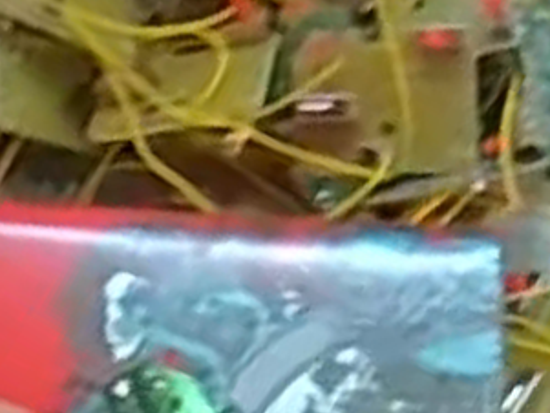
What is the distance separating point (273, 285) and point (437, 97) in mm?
84

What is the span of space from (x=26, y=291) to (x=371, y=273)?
66 millimetres

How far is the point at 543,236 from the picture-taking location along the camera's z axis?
379 mm

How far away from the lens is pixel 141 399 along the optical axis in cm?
25.8

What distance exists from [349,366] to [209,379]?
0.086 feet

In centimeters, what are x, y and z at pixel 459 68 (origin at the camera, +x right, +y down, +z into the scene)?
(4.3, -3.2, 34.1)

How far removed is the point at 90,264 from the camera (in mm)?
284

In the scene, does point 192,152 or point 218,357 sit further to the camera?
point 192,152

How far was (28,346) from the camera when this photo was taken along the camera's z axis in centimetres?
28.0

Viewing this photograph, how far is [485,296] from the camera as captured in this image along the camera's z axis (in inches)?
11.01

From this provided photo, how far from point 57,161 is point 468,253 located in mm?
126

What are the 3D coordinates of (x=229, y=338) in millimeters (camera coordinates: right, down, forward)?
(-9, 25, 277)

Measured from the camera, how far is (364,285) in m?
0.281

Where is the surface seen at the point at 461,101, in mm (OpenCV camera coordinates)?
(43, -24, 342)

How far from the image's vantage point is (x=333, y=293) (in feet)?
0.919

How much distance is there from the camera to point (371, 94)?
13.62 inches

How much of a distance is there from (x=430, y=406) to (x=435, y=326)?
0.016 meters

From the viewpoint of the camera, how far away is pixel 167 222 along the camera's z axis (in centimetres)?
28.9

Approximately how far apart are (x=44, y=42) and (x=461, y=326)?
12.8cm
